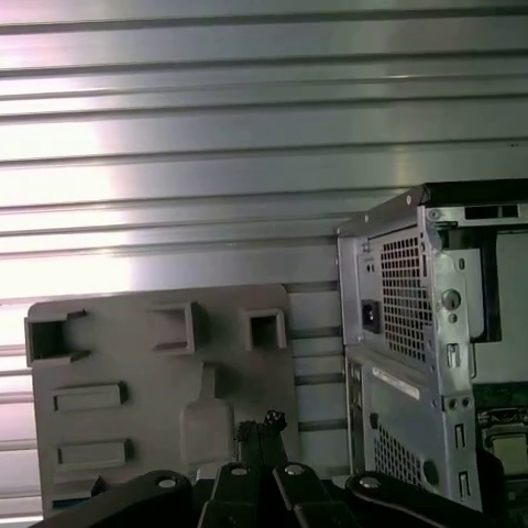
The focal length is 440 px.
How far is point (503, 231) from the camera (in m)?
0.22
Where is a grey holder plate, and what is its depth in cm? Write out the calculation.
Pixel: (155, 386)
Edge pixels: (34, 411), (295, 384)
Span in pixels = √((295 - 34)² + (411 - 384)²) = 262 px
Actual span ≈ 21.9 cm
Depth = focal length × actual span / span in pixels = 440 × 21.9 / 262 = 36.8 cm
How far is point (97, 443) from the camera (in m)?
0.35
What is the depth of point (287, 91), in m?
0.38
